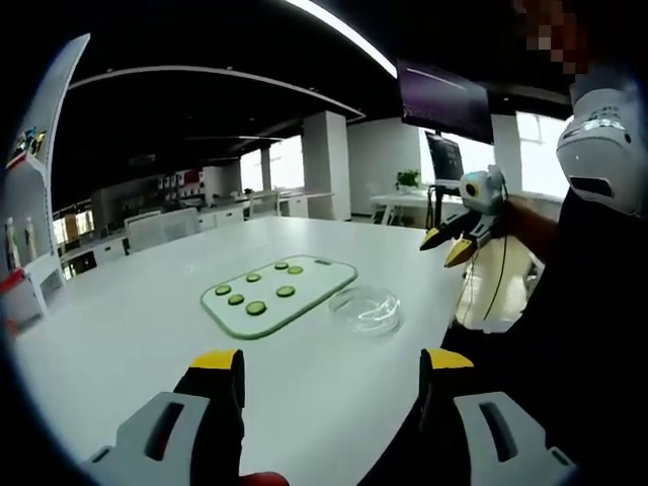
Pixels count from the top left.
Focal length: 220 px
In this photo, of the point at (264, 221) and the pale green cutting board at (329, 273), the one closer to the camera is the pale green cutting board at (329, 273).
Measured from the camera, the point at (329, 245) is 64 centimeters away.
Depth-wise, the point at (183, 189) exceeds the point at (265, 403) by 438 centimeters.
